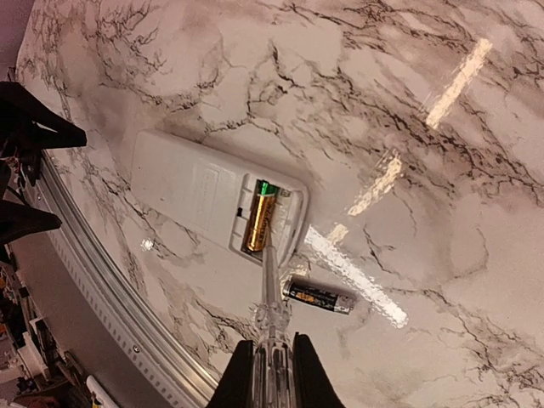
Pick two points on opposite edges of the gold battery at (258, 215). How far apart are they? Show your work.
True span: about 1.1 cm
Edge pixels: (250, 214), (270, 218)
Apparent span = sqrt((270 - 250)^2 + (218 - 214)^2) = 20 px
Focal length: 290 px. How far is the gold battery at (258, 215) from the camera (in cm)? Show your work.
Depth = focal length * true span / apparent span = 290 * 1.1 / 20 = 15.9 cm
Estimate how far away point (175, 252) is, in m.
0.22
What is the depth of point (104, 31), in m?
0.22
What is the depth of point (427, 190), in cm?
12.8
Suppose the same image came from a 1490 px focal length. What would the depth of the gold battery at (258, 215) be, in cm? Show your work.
Depth = focal length * true span / apparent span = 1490 * 1.1 / 20 = 82.0 cm
